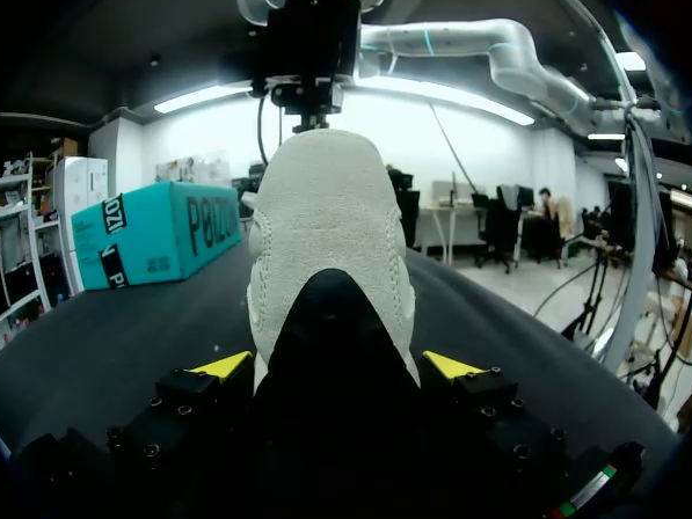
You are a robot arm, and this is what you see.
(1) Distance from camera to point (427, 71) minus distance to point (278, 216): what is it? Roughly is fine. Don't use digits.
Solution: Seven feet
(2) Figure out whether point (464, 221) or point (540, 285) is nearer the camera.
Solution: Point (540, 285)
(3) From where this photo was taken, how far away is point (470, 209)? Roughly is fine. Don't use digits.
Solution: Nine feet
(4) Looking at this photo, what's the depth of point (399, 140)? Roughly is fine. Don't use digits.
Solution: Ten feet
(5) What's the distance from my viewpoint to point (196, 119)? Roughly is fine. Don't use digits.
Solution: Nine feet
